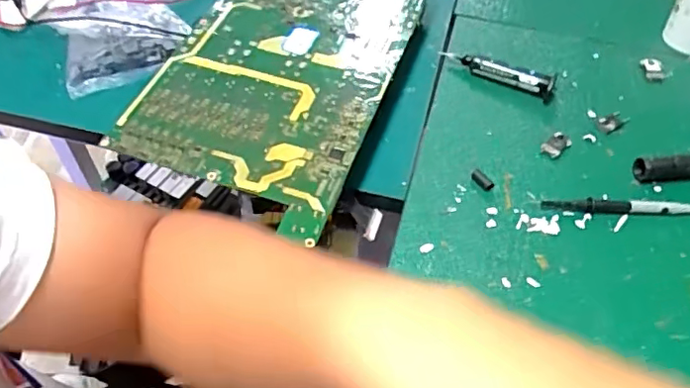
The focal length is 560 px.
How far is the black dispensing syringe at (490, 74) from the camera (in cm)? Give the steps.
Edge pixels: (439, 54), (554, 86)
Real size: about 11.6 cm
Size in pixels = sqrt((554 - 439)^2 + (86 - 54)^2) = 119 px
Distance from the camera = focal length * real size / size in pixels = 560 * 11.6 / 119 = 54.6 cm
